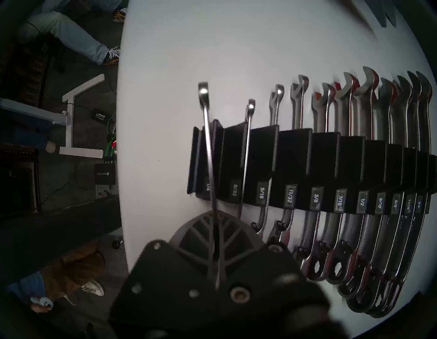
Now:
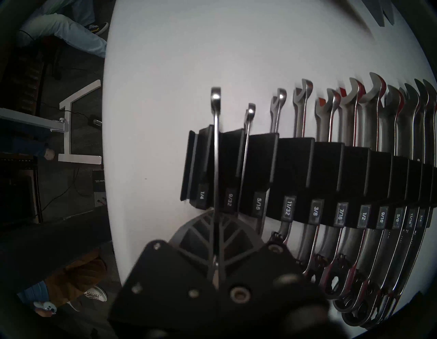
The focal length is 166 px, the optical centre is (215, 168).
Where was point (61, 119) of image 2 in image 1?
[63, 112]
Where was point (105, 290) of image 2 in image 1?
[102, 285]
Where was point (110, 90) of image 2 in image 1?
[126, 75]
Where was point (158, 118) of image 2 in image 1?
[173, 103]
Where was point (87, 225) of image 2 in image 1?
[89, 215]
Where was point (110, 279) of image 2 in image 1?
[107, 273]
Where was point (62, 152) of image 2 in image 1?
[64, 145]
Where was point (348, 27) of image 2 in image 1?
[353, 27]
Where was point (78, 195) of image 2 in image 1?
[79, 188]
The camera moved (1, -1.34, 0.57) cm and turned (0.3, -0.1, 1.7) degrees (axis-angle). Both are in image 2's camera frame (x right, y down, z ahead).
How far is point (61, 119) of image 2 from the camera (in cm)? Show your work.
Match in image 1: (63, 112)
Lens distortion: too large to triangulate
Depth by eye ~ 108.7 cm
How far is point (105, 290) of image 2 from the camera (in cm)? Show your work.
Match in image 1: (102, 285)
Lens distortion: too large to triangulate
Depth by eye ~ 113.3 cm
